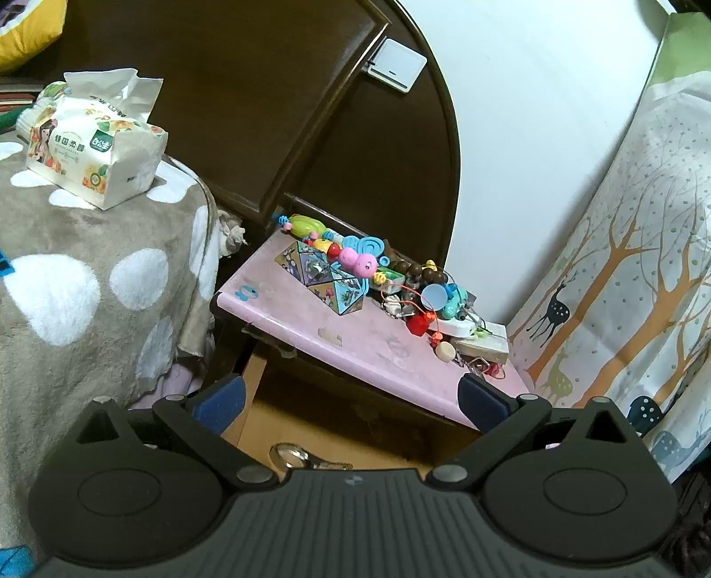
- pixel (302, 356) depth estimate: 11.7 in
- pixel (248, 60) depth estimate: 15.0 in
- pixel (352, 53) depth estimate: 15.8 in
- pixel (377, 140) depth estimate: 21.6 in
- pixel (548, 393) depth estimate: 17.4 in
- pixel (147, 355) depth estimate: 10.7 in
